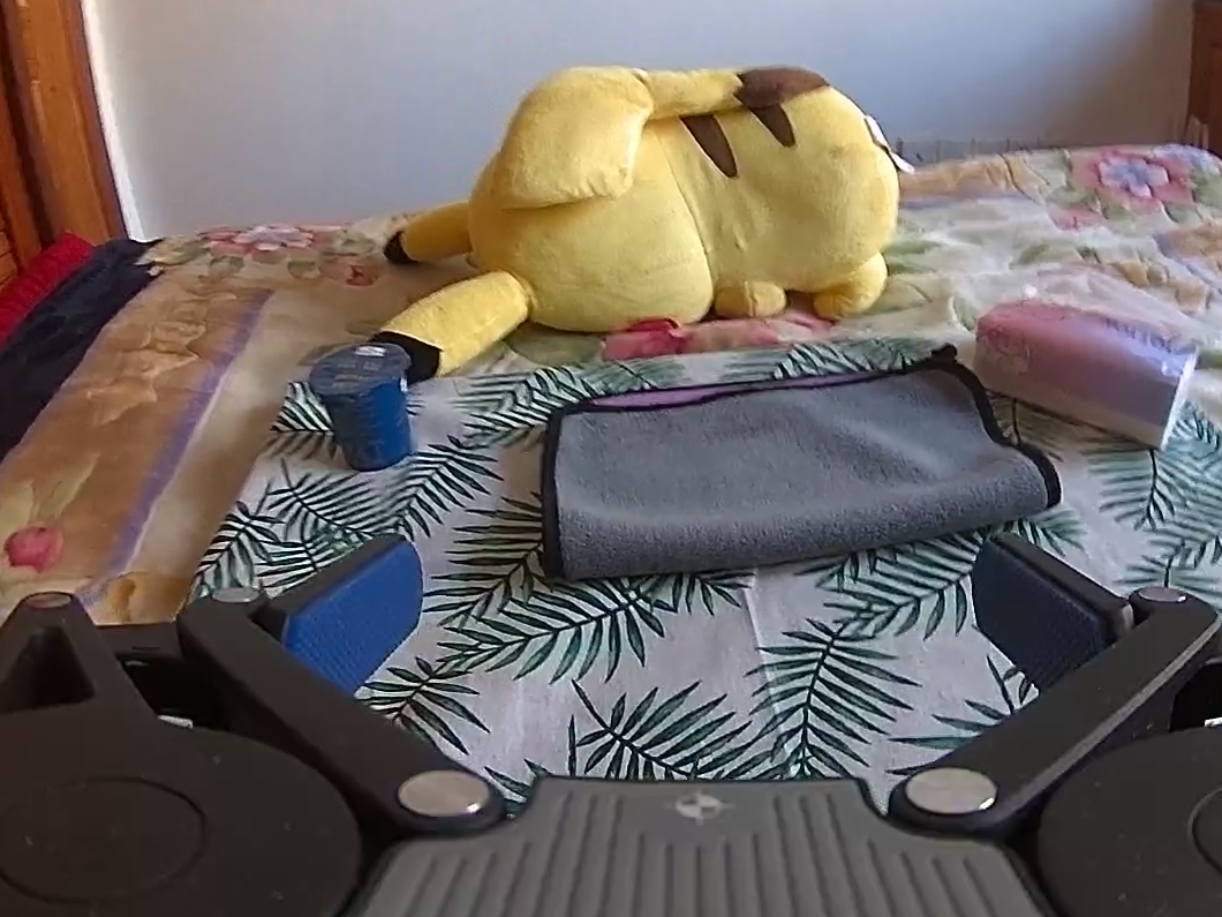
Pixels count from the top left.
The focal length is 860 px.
| the blue cup seen at [367, 403] end-to-end length | 8 centimeters. |
| distant one of the palm-leaf cloth seen at [649, 674], the grey towel seen at [787, 472] | The grey towel. |
| lens-to-pink tissue pack seen at [1087, 374] distance | 54 centimeters. |
